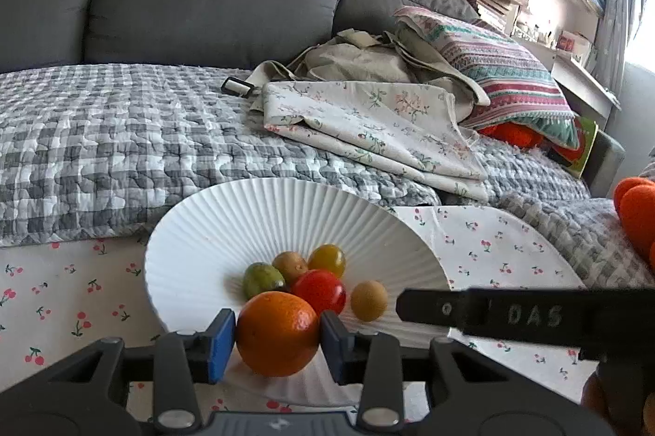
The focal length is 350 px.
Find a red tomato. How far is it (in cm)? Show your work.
Position in the image: (317, 287)
Opposite edges: (302, 275), (342, 309)
Span in pixels = sqrt((342 - 302)^2 + (309 - 275)^2) = 52 px
True span ≈ 3.6 cm
Depth = focal length * true span / span in pixels = 350 * 3.6 / 52 = 24.2 cm
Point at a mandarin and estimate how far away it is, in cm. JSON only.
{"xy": [276, 325], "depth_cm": 13.6}
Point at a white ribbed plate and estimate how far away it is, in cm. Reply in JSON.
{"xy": [229, 226], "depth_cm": 27.6}
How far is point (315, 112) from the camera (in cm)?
40.9
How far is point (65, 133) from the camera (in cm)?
28.0
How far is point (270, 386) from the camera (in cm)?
15.2
